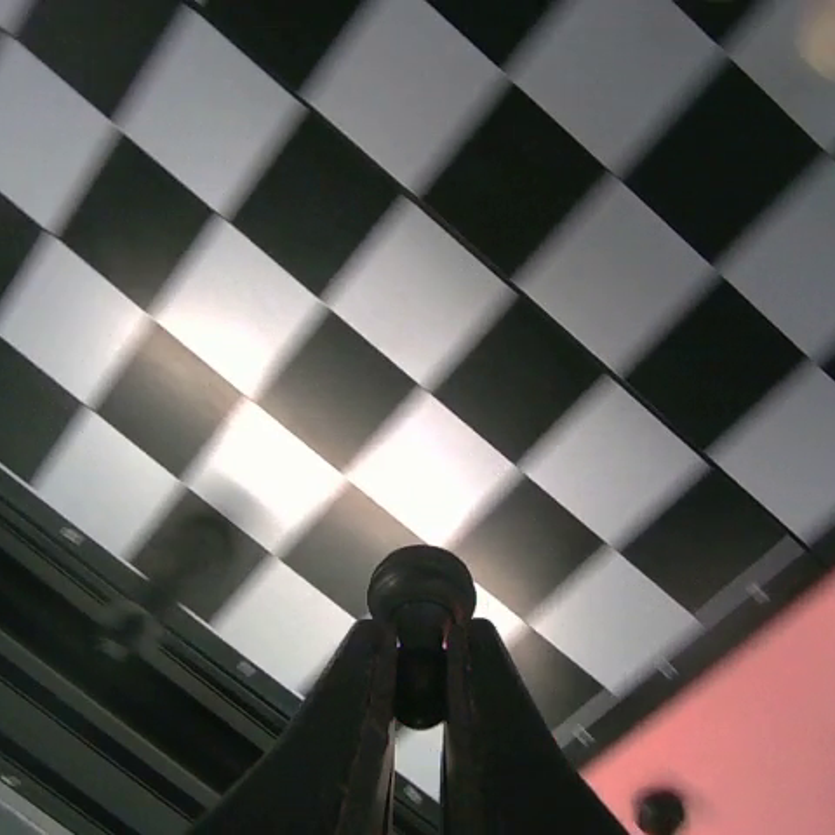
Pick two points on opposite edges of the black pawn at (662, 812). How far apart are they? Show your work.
Real size ≈ 1.4 cm
Endpoints: (637, 812), (684, 812)
Size in the image = 684 − 637 = 47 px
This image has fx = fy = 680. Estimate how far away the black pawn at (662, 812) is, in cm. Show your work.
Distance = focal length × real size ÷ size in the image = 680 × 1.4 ÷ 47 = 20.3 cm
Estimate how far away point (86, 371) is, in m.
0.176
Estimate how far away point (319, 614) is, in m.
0.190
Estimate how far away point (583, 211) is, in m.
0.151
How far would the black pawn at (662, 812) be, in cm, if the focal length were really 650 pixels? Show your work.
Distance = focal length × real size ÷ size in the image = 650 × 1.4 ÷ 47 = 19.4 cm
